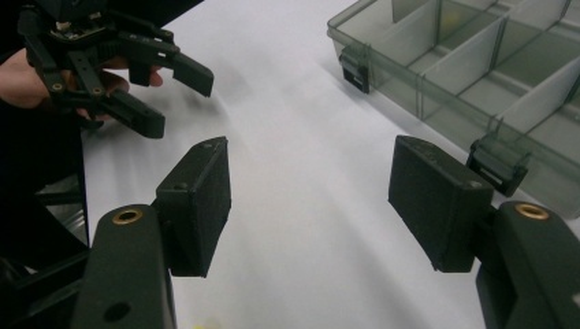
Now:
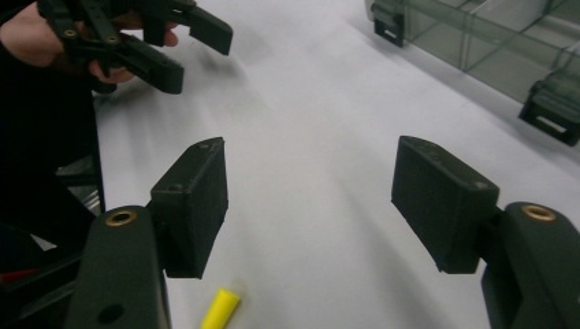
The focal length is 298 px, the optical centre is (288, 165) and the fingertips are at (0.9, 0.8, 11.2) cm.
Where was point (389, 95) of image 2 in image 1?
[356, 139]
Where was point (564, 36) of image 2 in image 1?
[505, 91]
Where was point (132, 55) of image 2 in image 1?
[116, 105]
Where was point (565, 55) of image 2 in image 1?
[495, 122]
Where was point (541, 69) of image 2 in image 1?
[478, 129]
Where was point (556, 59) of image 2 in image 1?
[488, 124]
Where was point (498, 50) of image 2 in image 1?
[444, 107]
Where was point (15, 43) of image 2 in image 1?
[4, 88]
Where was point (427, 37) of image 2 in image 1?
[389, 87]
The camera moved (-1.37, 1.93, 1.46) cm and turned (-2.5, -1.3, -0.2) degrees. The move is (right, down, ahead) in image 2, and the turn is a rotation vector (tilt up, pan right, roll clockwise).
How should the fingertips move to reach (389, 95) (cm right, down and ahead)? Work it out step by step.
Match in image 1: (356, 139)
Lens distortion: small
Corrected for the turn = (356, 139) rotated by (2.5, 1.3, 0.2) degrees = (364, 126)
Parallax in y = 126 - 95 = 31 px
Pixels from centre = 126 - 165 = -39 px
Depth = (focal length × move down - pixels from centre × move ahead) / parallax = (298 × 1.93 - (-39) × 1.46) / 31 = (575.14 - (-56.94)) / 31 = 632.08 / 31 = 20.4 cm
Right of the camera = (x - centre x) × depth / focal length = (389 - 288) × 20.4 / 298 = 6.9 cm
Down from the camera = (y - centre y) × depth / focal length = (95 - 165) × 20.4 / 298 = -4.8 cm
Offset = (right, down, depth) - fingertips = (6.9, -4.8, 20.4) - (0.9, 0.8, 11.2) = (6.0, -5.6, 9.2) cm
Is that point where the fingertips would close? no
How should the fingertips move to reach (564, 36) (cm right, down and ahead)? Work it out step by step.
Match in image 1: (505, 91)
Lens distortion: small
Corrected for the turn = (505, 91) rotated by (2.5, 1.3, 0.2) degrees = (519, 76)
Parallax in x = 519 - 564 = -45 px
Pixels from centre = 519 - 288 = 231 px
Depth = (focal length × move right - pixels from centre × move ahead) / parallax = (298 × (-1.37) - 231 × 1.46) / (-45) = (-408.26 - 337.26) / (-45) = -745.52 / (-45) = 16.6 cm
Right of the camera = (x - centre x) × depth / focal length = (564 - 288) × 16.6 / 298 = 15.4 cm
Down from the camera = (y - centre y) × depth / focal length = (36 - 165) × 16.6 / 298 = -7.2 cm
Offset = (right, down, depth) - fingertips = (15.4, -7.2, 16.6) - (0.9, 0.8, 11.2) = (14.5, -8.0, 5.4) cm
Is that point where the fingertips would close? no
